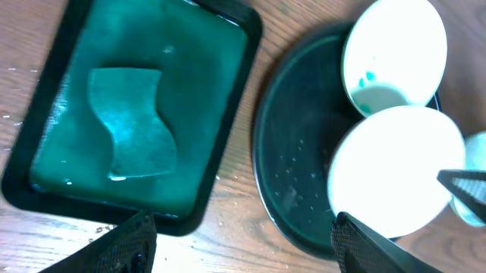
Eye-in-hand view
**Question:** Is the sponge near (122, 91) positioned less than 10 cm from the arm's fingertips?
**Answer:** no

